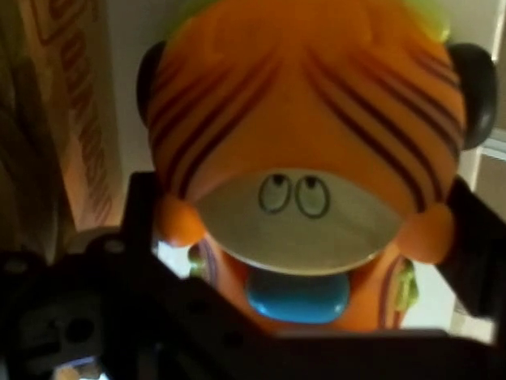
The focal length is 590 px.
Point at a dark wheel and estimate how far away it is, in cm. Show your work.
Pixel: (472, 59)
Edge pixels: (469, 44), (485, 138)
Span in pixels = √((485 − 469)² + (138 − 44)²) = 95 px
Actual span ≈ 2.5 cm
Depth = focal length × actual span ÷ span in pixels = 590 × 2.5 ÷ 95 = 15.5 cm
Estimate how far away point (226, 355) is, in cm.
8.2
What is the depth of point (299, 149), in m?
0.13
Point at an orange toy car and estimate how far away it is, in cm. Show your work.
Pixel: (317, 108)
Edge pixels: (178, 26), (449, 247)
Span in pixels = √((449 − 178)² + (247 − 26)²) = 350 px
Actual span ≈ 8.2 cm
Depth = focal length × actual span ÷ span in pixels = 590 × 8.2 ÷ 350 = 13.8 cm
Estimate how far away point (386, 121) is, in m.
0.13
